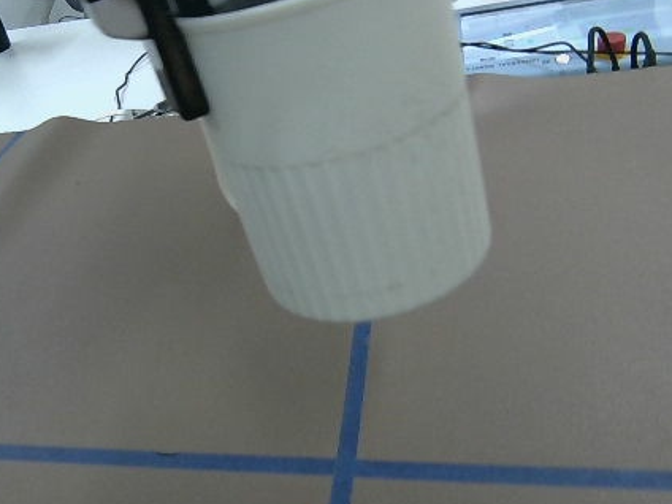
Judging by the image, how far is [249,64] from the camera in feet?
0.75

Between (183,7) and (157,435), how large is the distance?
24.3 centimetres

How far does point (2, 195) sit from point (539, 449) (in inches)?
19.98

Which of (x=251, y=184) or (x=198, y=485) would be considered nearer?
(x=251, y=184)

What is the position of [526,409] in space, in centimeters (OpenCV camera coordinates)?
(9.3, 7.7, 37.0)

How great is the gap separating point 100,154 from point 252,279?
27.4 cm

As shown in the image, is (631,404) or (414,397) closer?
(631,404)

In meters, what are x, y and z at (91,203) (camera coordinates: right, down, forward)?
(-0.206, -0.041, 0.603)

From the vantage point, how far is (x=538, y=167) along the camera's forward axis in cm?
53.7

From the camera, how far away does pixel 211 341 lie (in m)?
0.44

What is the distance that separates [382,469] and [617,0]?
794 millimetres

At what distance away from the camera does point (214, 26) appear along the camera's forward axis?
0.22m

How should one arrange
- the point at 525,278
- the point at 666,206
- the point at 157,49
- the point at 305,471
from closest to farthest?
the point at 157,49 < the point at 305,471 < the point at 525,278 < the point at 666,206

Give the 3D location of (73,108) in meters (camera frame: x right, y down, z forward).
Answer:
(-0.384, -0.210, 1.042)

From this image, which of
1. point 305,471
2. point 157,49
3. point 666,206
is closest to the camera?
point 157,49

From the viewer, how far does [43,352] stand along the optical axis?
459mm

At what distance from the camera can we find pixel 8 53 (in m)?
1.32

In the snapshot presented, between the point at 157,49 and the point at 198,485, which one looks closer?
the point at 157,49

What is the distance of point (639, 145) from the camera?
537 millimetres

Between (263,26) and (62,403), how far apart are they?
0.29 meters

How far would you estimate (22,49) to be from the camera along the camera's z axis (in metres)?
1.32

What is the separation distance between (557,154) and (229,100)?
14.30 inches

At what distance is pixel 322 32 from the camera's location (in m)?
0.22
